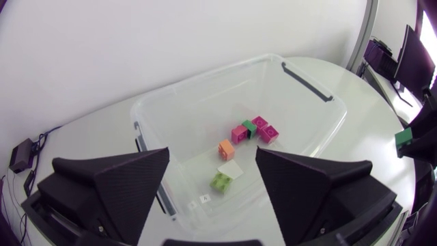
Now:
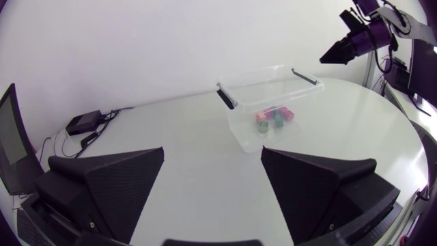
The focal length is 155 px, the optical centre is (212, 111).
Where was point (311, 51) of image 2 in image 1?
[291, 25]
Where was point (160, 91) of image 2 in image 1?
[82, 102]
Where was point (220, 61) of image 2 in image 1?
[158, 45]
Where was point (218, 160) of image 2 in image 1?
[170, 233]
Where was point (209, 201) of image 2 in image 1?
out of view
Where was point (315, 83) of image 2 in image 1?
[326, 99]
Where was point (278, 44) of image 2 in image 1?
[248, 14]
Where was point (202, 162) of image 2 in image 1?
[148, 236]
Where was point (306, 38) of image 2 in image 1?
[287, 8]
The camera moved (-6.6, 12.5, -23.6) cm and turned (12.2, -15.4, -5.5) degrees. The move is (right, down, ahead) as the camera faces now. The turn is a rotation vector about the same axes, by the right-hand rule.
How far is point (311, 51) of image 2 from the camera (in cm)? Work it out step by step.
In image 1: (291, 25)
Lens distortion: too large to triangulate
Depth ≈ 72.1 cm
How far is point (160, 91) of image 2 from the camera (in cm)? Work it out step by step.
In image 1: (82, 102)
Lens distortion: too large to triangulate
Depth ≈ 73.3 cm
